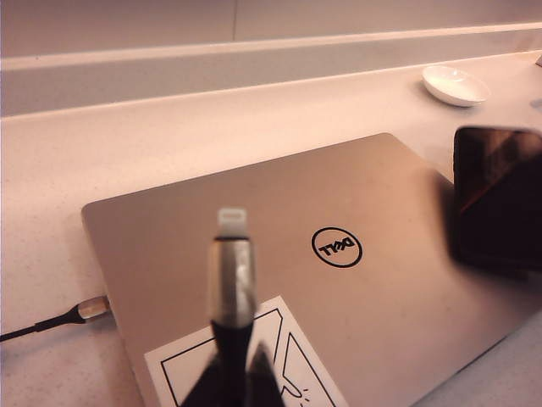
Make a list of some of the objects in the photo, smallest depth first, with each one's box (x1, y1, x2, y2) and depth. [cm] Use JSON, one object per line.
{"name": "silver dell laptop", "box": [82, 134, 542, 407], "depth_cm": 31.0}
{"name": "white oval dish", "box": [423, 65, 491, 107], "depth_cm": 59.1}

